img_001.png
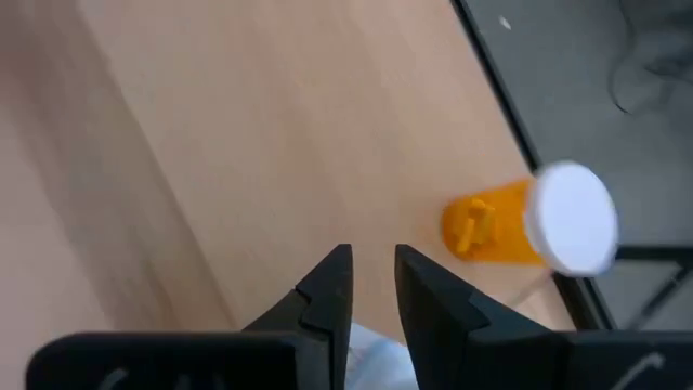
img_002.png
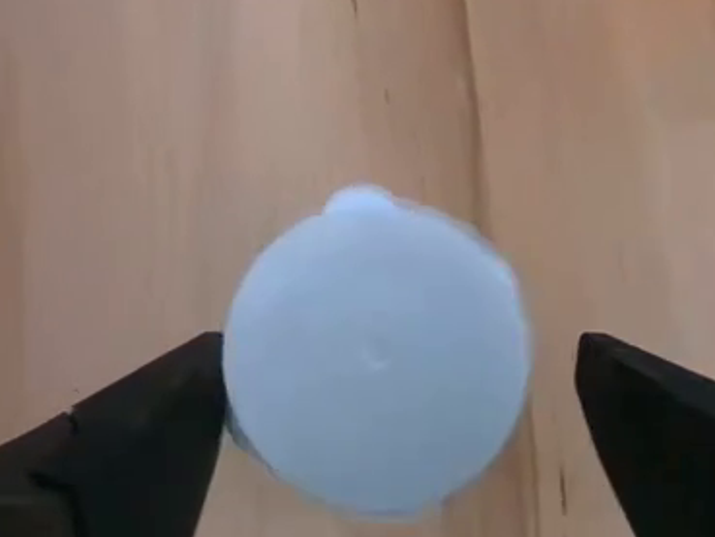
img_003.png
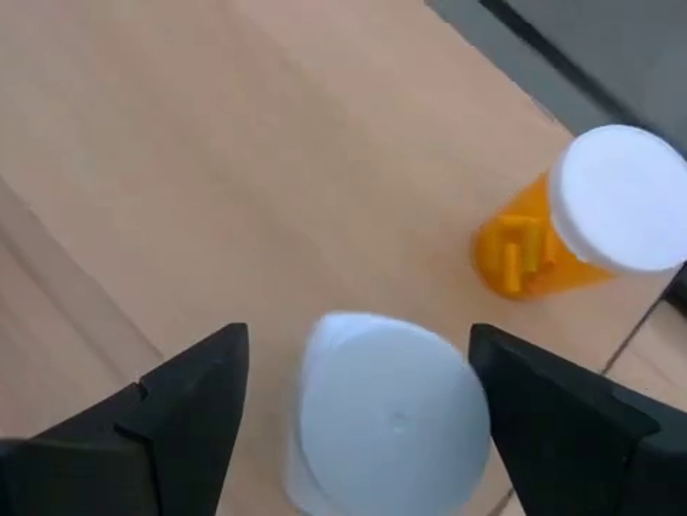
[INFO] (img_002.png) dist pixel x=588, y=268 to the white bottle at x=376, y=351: 10.4 cm.
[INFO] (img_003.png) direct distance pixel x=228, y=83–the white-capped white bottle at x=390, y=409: 15.4 cm.
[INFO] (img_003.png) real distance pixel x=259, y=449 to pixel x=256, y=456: 0.4 cm.
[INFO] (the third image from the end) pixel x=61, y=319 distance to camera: 16.5 cm.
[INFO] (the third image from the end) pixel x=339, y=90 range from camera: 18.7 cm.
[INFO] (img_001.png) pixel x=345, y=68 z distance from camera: 19.0 cm.
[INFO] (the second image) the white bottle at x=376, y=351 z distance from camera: 7.9 cm.
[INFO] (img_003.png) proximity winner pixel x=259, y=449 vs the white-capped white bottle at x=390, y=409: The white-capped white bottle at x=390, y=409.
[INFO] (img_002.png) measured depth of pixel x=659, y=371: 8.8 cm.
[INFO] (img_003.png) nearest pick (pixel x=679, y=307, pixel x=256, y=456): Pixel x=256, y=456.
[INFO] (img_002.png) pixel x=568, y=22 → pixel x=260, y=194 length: 9.9 cm.
